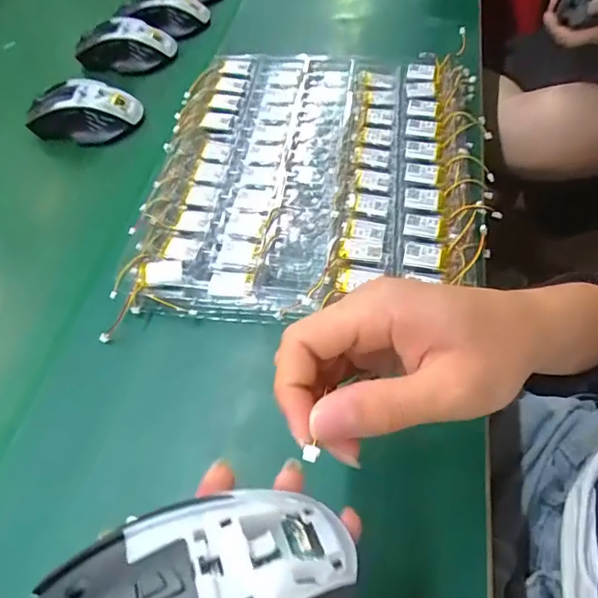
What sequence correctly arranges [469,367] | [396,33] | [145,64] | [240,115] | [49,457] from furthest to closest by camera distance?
[396,33], [145,64], [240,115], [49,457], [469,367]

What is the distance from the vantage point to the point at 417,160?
41.1 cm

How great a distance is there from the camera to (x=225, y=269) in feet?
1.212

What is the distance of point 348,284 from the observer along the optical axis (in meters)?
0.345

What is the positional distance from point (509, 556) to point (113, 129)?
1.719ft

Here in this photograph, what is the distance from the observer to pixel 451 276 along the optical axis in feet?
1.126

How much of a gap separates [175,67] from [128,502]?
50.7 centimetres

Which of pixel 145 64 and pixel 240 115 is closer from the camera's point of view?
pixel 240 115

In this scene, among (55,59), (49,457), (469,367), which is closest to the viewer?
(469,367)

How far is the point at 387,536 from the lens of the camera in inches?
11.78

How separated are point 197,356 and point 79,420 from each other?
93 millimetres

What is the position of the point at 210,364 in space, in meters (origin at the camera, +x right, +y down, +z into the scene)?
(-0.064, 0.047, 0.357)

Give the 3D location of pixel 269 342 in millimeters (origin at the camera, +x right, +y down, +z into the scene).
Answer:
(-21, 31, 353)

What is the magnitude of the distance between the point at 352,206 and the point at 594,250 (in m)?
0.692

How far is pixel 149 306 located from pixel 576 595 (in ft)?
1.161

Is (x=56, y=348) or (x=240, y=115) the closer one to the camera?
(x=56, y=348)

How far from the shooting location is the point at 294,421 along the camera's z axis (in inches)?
7.69

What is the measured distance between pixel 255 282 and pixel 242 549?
0.212 metres

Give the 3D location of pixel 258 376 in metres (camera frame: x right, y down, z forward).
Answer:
(-0.027, 0.053, 0.336)

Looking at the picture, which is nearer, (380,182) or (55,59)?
(380,182)

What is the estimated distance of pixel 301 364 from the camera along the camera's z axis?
0.655 feet

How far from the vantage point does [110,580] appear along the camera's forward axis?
166 mm

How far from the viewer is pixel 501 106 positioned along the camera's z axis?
0.623 meters
